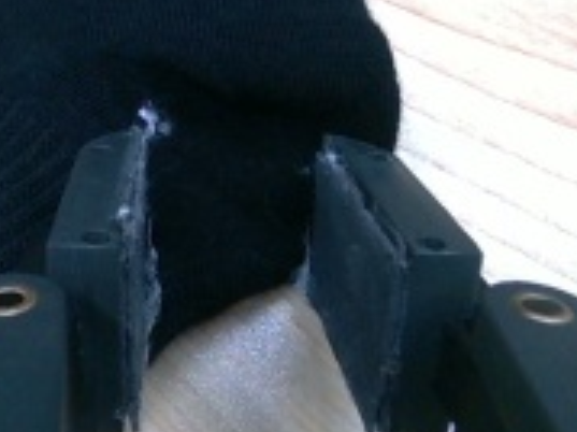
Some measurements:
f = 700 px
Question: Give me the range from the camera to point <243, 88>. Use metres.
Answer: 0.106

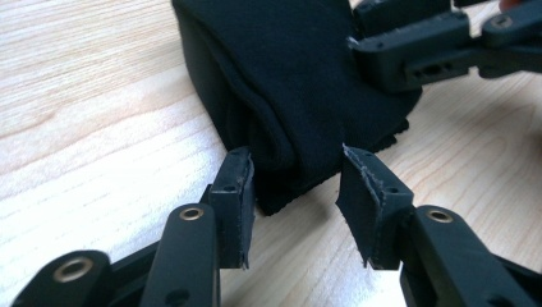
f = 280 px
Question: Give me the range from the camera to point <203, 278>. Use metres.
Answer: 0.049

